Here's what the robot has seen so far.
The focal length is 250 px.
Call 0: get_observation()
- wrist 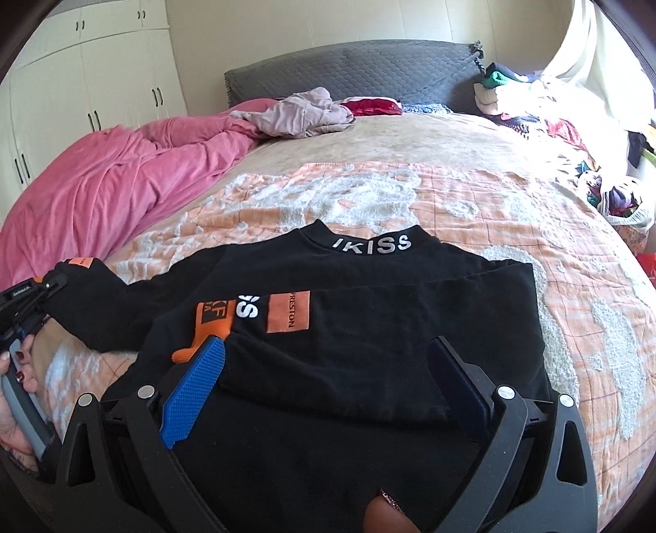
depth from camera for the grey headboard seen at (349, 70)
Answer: 1482 millimetres
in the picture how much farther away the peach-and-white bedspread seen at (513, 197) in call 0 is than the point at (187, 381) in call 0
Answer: 296 millimetres
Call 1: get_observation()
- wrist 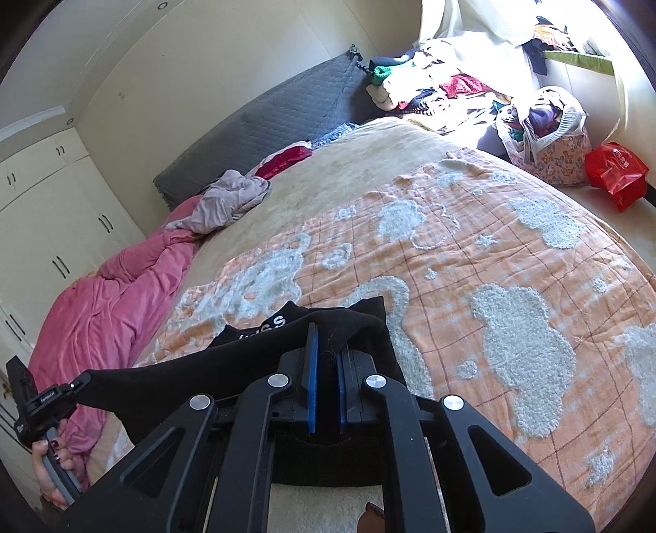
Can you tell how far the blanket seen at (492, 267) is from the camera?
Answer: 263 millimetres
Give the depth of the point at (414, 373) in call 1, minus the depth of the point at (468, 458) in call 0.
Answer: 114 millimetres
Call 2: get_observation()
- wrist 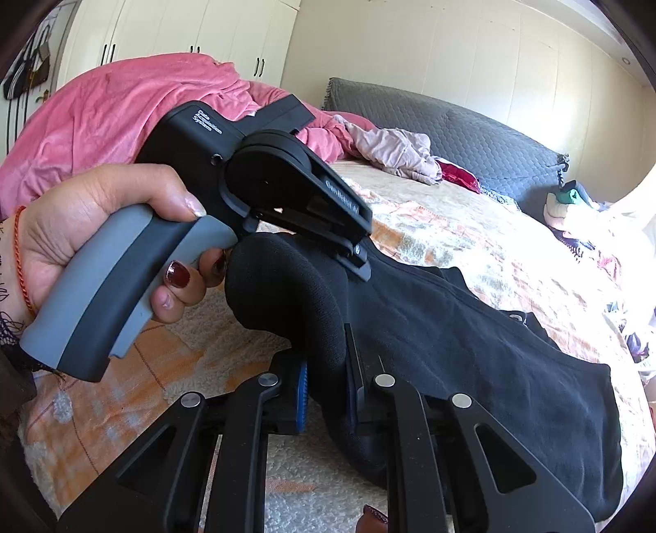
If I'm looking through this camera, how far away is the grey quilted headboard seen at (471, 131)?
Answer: 1500 millimetres
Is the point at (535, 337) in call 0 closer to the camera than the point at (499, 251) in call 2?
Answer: yes
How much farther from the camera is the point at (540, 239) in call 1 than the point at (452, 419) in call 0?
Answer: 107 millimetres
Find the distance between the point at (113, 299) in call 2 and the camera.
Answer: 74 millimetres
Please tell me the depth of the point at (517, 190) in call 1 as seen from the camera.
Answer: 331 millimetres
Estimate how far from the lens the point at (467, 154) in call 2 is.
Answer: 1559 millimetres
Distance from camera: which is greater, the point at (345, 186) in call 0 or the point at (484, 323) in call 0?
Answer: the point at (345, 186) in call 0
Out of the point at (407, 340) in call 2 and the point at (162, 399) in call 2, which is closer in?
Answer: the point at (162, 399) in call 2
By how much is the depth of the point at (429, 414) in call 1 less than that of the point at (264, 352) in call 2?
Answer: 99 millimetres
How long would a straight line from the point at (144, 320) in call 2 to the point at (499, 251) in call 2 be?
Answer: 604 millimetres
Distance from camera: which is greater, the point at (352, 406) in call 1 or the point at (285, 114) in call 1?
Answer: the point at (285, 114) in call 1
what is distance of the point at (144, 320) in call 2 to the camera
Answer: 85 millimetres
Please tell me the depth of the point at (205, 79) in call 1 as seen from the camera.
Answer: 1615 millimetres
